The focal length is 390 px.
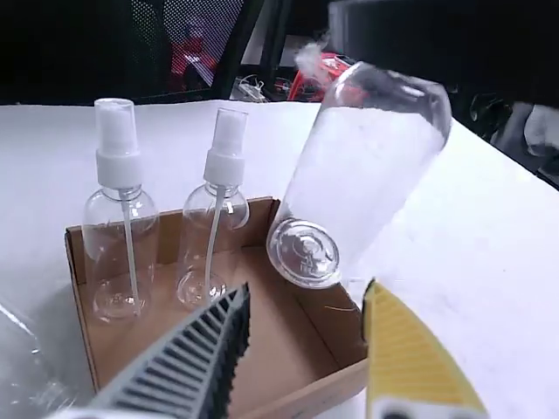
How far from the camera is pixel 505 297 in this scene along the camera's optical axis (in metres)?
0.446

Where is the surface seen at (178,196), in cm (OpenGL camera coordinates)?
(-12.0, 1.7, -46.4)

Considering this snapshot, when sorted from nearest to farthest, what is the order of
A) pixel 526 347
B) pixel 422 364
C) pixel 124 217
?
pixel 422 364 < pixel 124 217 < pixel 526 347

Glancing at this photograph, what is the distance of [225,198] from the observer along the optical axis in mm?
283

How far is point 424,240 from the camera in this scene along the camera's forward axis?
1.620 ft

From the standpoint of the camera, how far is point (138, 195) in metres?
0.249

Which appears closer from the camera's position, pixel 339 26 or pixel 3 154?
pixel 339 26

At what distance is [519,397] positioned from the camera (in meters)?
0.349

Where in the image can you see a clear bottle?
(359,174)

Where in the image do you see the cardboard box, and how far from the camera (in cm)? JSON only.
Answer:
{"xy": [288, 336], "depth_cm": 34.2}

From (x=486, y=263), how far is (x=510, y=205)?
0.554 feet

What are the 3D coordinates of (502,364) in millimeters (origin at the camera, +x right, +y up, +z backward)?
(210, -145, -374)

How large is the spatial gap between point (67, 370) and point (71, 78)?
0.546 metres

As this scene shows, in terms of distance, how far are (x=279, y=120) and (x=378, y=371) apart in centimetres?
60.7

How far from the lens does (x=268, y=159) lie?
0.575 meters

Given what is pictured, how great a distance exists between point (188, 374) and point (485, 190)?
63.6 cm

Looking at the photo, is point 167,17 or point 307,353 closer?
point 307,353

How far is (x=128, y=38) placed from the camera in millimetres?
665

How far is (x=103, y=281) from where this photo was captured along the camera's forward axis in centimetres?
29.4
